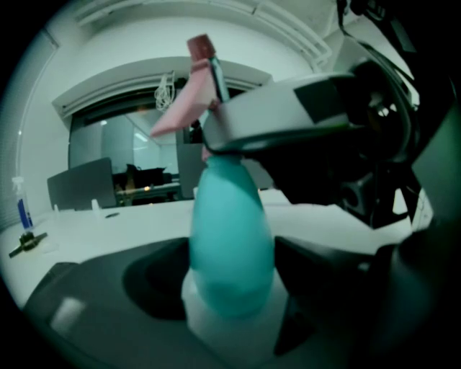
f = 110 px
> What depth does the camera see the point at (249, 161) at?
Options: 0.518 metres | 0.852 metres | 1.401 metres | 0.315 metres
0.518 metres
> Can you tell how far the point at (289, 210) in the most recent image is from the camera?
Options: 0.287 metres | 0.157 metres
0.287 metres
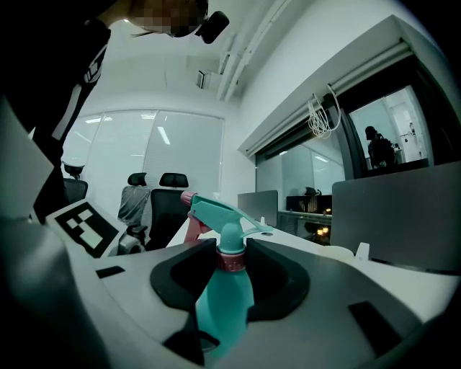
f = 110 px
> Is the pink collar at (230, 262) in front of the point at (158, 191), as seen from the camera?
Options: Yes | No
Yes
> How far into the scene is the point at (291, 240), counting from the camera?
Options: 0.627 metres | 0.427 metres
0.427 metres
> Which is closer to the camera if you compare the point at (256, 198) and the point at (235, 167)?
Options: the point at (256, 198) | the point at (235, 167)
the point at (256, 198)
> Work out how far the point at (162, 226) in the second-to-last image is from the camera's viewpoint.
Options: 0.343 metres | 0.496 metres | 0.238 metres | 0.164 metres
0.238 metres
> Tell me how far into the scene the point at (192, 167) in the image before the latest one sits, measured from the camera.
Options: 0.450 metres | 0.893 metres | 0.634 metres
0.450 metres
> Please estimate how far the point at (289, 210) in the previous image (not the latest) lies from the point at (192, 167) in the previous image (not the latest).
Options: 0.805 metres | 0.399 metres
0.399 metres
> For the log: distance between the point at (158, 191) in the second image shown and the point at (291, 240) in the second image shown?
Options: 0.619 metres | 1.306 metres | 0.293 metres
1.306 metres
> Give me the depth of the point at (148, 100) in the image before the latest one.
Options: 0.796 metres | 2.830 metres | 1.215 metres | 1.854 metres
0.796 metres
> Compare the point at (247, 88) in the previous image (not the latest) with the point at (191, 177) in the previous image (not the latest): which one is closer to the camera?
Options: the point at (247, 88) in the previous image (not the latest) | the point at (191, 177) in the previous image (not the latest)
the point at (191, 177) in the previous image (not the latest)
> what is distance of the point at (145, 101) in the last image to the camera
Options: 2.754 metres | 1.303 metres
1.303 metres
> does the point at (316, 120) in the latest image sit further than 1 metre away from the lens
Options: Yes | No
No
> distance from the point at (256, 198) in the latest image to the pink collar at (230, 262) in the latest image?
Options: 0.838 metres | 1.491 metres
0.838 metres
